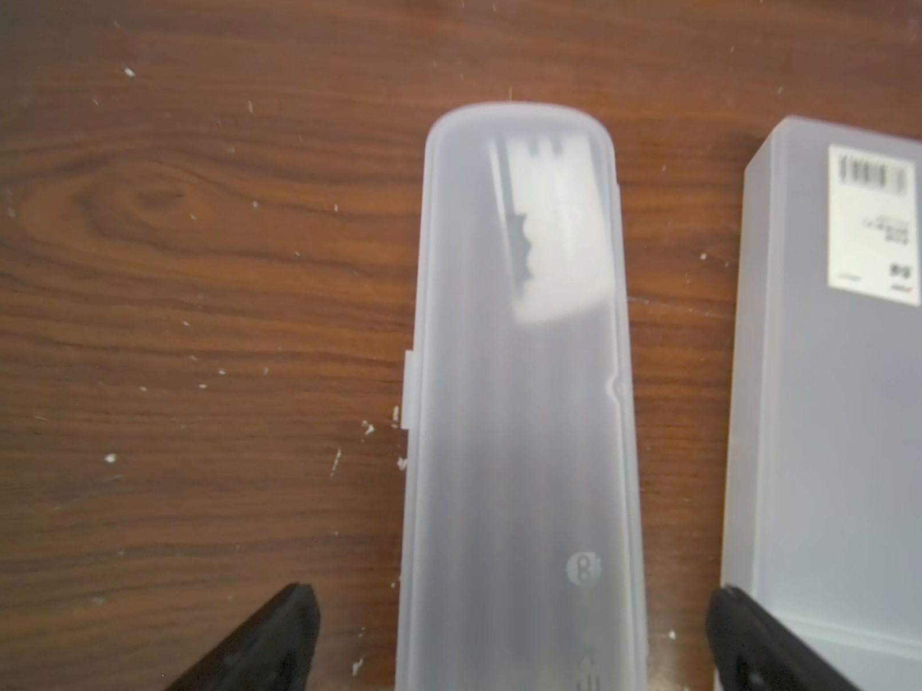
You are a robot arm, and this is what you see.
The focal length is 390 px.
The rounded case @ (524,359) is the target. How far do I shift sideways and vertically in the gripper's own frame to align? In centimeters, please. right: 0.3 centimeters, up: 2.7 centimeters
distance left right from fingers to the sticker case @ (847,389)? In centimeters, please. right: 11.1 centimeters
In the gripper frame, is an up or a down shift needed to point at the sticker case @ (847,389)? up
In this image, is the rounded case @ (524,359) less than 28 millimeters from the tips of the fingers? no
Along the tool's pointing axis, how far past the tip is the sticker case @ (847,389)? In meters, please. 0.050 meters
